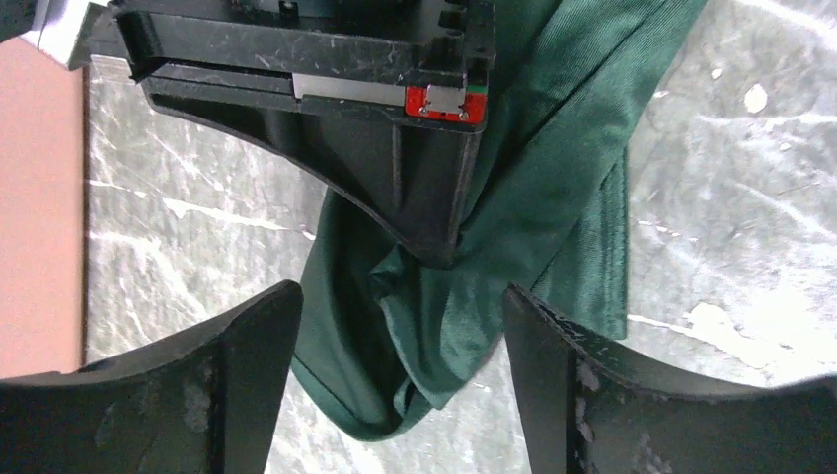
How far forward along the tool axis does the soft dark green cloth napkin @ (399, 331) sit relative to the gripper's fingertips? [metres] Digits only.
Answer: 0.006
